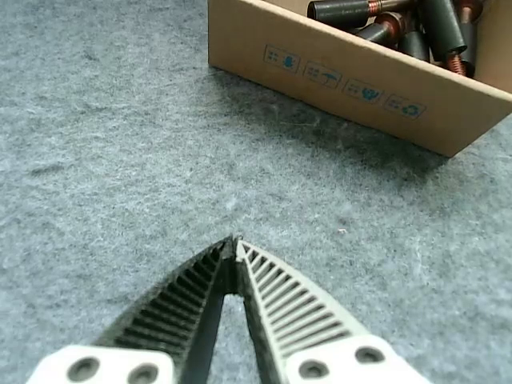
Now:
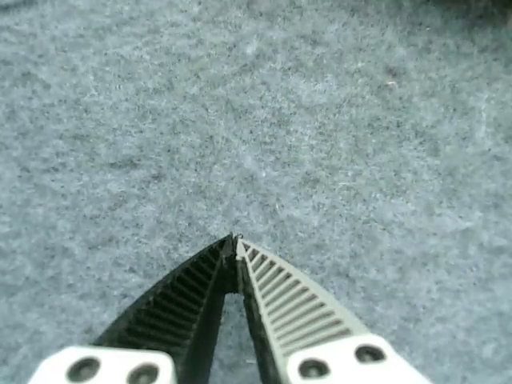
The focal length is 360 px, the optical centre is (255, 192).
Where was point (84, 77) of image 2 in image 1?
[94, 226]
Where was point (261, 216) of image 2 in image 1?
[237, 347]
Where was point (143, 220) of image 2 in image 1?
hidden
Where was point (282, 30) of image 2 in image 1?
[255, 190]
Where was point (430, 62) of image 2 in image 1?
[370, 214]
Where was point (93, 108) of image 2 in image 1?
[98, 251]
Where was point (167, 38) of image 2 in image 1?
[165, 196]
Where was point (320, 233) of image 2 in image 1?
hidden
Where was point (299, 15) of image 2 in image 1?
[268, 179]
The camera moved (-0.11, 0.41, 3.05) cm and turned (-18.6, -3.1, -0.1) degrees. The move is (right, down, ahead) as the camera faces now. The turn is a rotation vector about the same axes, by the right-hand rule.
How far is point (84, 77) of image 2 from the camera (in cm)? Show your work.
Match in image 1: (94, 226)
Lens distortion: small
Corrected for the turn = (94, 226) rotated by (18.6, 3.1, 0.1) degrees = (114, 108)
Shift in y = 108 - 77 = 31 px
Pixels from centre = 108 - 192 = -84 px
Depth = (focal length * move down - pixels from centre * move ahead) / shift = (360 * 0.41 - (-84) * 3.05) / 31 = (147.6 - (-256.2)) / 31 = 403.8 / 31 = 13.0 cm
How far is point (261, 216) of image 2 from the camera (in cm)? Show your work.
Match in image 1: (237, 347)
Lens distortion: small
Corrected for the turn = (237, 347) rotated by (18.6, 3.1, 0.1) degrees = (257, 221)
Shift in y = 221 - 216 = 5 px, too small to triangulate
Estimated depth ≈ 13.6 cm
